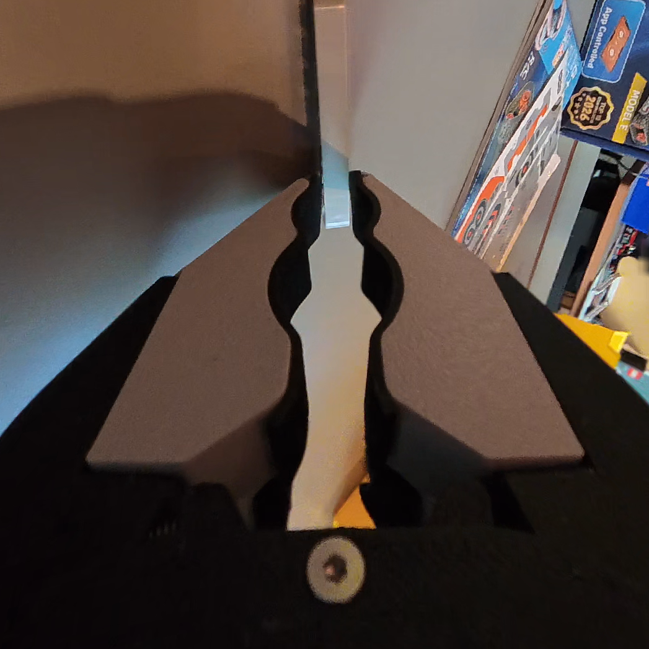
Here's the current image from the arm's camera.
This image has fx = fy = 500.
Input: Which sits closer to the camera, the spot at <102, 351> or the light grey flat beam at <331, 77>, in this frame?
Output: The spot at <102, 351>
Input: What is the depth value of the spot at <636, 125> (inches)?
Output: 12.5 inches
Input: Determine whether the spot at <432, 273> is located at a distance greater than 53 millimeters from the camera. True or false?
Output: True
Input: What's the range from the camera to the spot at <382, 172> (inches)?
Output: 7.1 inches
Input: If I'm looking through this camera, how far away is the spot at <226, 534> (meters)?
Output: 0.060 meters
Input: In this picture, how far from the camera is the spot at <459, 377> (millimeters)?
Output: 77 millimeters
